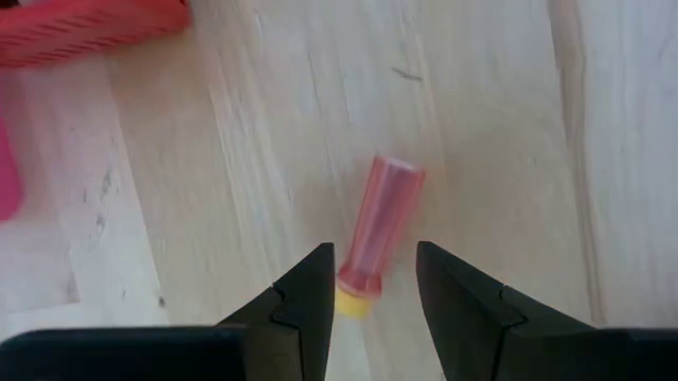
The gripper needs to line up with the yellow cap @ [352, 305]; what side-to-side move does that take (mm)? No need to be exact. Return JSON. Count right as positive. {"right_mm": -6}
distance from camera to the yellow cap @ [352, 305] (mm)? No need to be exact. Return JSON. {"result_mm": 136}
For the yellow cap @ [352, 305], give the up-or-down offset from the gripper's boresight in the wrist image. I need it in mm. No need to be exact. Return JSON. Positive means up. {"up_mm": -33}
